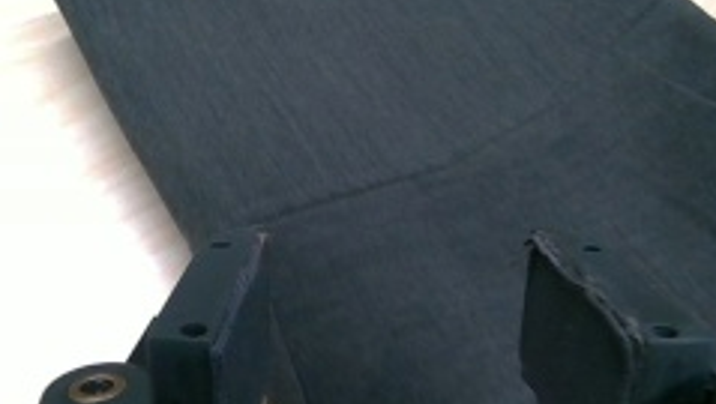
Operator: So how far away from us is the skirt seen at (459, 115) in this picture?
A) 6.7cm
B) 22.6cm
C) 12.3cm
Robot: B
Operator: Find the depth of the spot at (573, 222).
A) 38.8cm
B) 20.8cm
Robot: B
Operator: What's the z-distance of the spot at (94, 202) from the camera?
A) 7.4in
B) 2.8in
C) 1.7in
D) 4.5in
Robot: A
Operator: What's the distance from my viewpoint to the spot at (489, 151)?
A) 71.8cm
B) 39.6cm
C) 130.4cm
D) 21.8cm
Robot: D
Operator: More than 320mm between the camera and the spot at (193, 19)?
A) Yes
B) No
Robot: B
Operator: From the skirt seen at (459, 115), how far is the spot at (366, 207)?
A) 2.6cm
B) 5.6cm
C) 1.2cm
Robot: B
